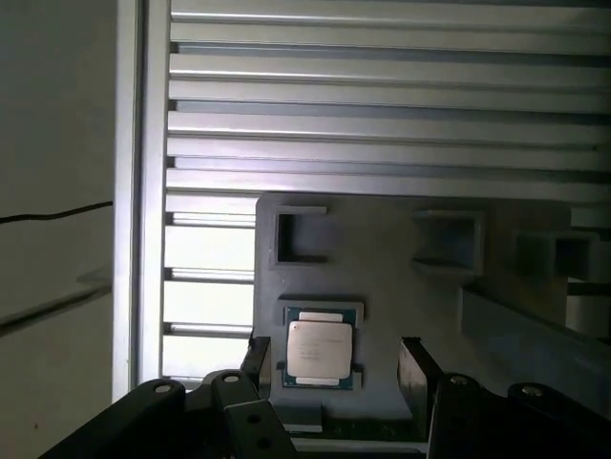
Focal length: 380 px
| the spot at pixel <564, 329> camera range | 0.163 meters |
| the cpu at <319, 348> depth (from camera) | 0.249 meters |
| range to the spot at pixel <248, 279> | 0.270 meters |
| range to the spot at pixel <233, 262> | 0.269 meters |
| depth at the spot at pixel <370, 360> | 0.263 meters |
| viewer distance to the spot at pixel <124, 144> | 0.264 meters |
